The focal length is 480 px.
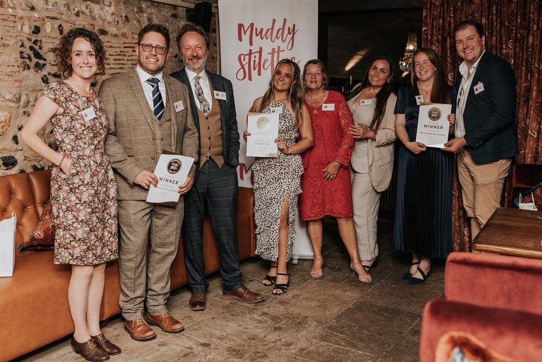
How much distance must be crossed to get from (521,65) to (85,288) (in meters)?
3.70

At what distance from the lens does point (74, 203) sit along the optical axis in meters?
2.60

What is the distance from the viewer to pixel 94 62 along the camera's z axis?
268cm

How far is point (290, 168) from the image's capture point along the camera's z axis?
3.77 m

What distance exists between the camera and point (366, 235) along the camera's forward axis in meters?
4.20

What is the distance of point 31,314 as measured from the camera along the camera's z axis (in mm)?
2668

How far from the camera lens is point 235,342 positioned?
2.93 metres

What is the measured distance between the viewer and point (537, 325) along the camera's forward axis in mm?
1128

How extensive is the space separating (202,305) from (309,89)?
6.35ft

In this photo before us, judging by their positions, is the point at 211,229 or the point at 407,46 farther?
the point at 407,46

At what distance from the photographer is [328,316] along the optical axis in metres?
3.32

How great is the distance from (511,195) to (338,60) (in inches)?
307

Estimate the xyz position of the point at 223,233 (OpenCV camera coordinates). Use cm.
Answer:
(-36, 39, 359)

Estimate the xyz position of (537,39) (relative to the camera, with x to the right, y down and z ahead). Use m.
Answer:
(2.15, -1.14, 3.87)

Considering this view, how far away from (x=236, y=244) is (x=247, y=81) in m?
1.69

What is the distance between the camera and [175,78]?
335cm

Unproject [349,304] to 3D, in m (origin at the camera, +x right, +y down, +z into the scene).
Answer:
(0.58, 0.91, 3.54)

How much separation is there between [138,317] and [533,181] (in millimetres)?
2821

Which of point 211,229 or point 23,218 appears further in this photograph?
point 211,229

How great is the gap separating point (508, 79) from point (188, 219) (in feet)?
8.22

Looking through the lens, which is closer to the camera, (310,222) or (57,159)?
(57,159)

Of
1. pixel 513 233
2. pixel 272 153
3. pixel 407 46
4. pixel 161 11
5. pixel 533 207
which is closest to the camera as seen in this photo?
pixel 513 233

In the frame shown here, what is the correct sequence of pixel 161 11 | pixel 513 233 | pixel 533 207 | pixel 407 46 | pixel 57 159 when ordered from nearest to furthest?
pixel 513 233, pixel 57 159, pixel 533 207, pixel 161 11, pixel 407 46
